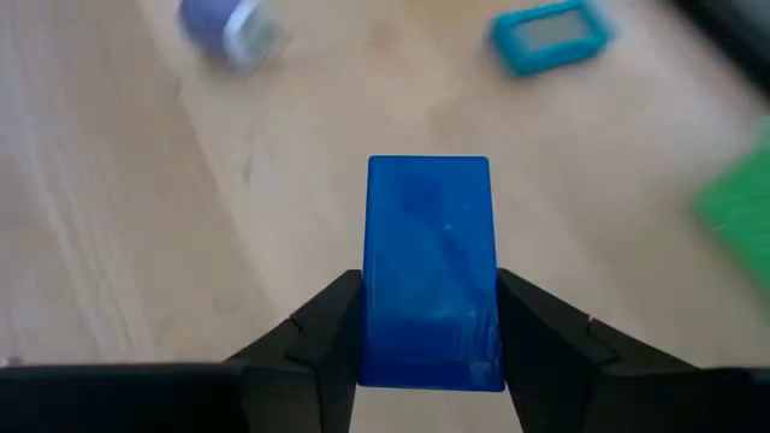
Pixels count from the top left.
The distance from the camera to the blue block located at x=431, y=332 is 9.8 cm.
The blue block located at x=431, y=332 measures 3.5 cm across.
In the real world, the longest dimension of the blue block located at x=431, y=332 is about 6.4 cm.
